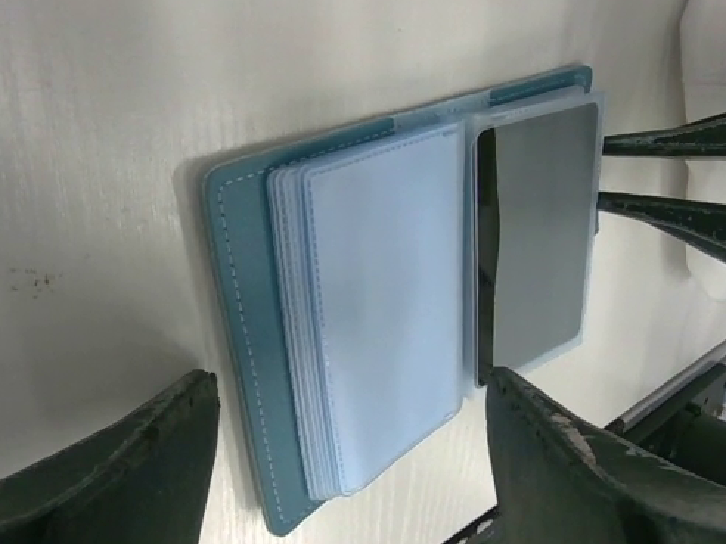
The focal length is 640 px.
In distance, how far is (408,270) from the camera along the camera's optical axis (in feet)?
0.572

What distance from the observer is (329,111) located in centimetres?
15.6

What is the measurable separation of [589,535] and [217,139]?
0.338 feet

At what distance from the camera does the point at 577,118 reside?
0.681 ft

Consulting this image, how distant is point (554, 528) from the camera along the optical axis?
0.096 meters

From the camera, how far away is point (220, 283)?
0.473 feet

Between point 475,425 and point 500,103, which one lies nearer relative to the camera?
point 500,103

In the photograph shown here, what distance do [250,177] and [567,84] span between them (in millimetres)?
130

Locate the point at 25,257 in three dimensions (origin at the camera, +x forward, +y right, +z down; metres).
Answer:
(0.115, -0.061, -0.003)

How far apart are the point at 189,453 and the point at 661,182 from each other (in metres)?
0.263

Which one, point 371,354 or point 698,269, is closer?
point 371,354

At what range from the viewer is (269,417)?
0.533ft

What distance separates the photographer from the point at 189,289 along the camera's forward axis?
5.56 inches

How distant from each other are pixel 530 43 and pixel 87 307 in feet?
0.512

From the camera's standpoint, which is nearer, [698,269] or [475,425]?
[475,425]

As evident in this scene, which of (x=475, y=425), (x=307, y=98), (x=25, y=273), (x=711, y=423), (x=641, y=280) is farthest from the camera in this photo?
(x=711, y=423)

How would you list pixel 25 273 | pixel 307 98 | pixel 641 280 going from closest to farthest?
pixel 25 273, pixel 307 98, pixel 641 280

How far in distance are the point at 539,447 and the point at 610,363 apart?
0.251m

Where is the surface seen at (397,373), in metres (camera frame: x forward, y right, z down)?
(0.183, 0.010, 0.030)

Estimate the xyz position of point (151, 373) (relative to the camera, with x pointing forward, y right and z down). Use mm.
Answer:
(140, -47, 23)

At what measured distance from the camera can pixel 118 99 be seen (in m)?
0.120

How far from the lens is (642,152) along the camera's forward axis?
0.218 meters

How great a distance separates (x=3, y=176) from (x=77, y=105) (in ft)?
0.059
